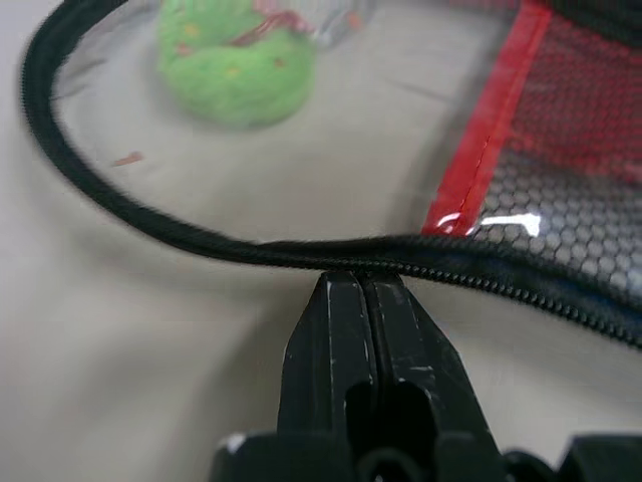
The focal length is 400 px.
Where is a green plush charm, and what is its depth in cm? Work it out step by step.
Position in the image: (237, 59)
Opposite edges: (158, 63), (314, 63)
Size in the image = 314 - 158 = 156 px
True size ≈ 5.5 cm
Depth = focal length * true size / size in the image = 400 * 5.5 / 156 = 14.1 cm
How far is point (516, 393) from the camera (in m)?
0.088
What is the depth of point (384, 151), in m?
0.129
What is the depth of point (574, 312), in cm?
7.8
